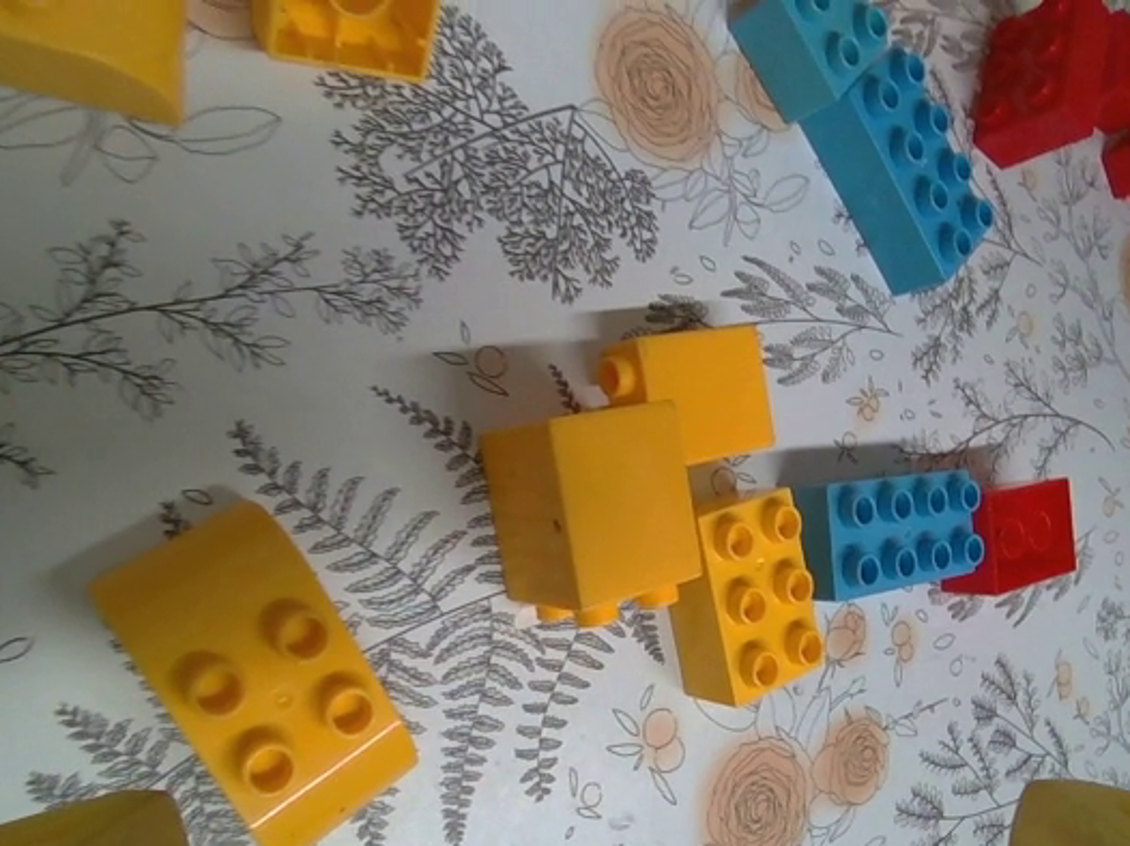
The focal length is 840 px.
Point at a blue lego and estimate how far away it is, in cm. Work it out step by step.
Pixel: (890, 531)
Edge pixels: (885, 477), (899, 590)
Size in pixels = sqrt((899 - 885)**2 + (590 - 477)**2) = 114 px
Physical size ~ 3.2 cm
Depth = focal length * physical size / size in pixels = 840 * 3.2 / 114 = 23.6 cm
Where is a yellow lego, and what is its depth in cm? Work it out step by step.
Pixel: (258, 677)
Edge pixels: (170, 541), (357, 811)
Size in pixels = sqrt((357 - 170)**2 + (811 - 541)**2) = 328 px
Physical size ~ 6.0 cm
Depth = focal length * physical size / size in pixels = 840 * 6.0 / 328 = 15.4 cm
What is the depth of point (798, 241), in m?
0.24
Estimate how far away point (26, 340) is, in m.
0.14
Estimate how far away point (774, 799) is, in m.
0.23
